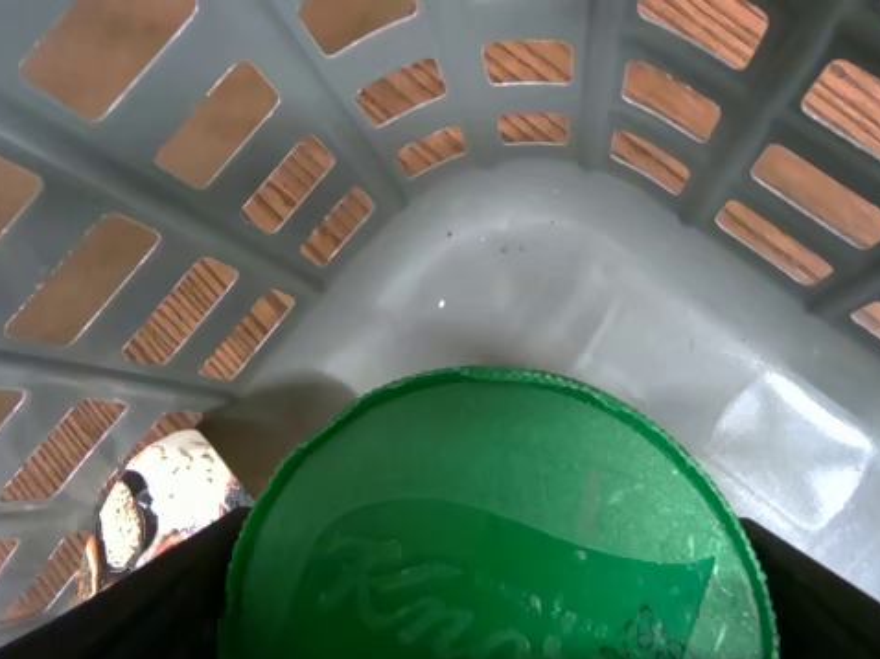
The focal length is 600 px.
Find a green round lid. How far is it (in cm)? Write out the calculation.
Location: (496, 525)
Endpoints: (251, 515), (733, 515)
Span in the image = 733 - 251 = 482 px
Actual span ≈ 5.8 cm
Depth = focal length × actual span / span in the image = 600 × 5.8 / 482 = 7.2 cm
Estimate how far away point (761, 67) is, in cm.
9.0
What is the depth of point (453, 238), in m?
0.157
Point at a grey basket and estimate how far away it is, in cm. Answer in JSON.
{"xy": [549, 265], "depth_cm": 15.4}
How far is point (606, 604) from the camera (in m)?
0.066
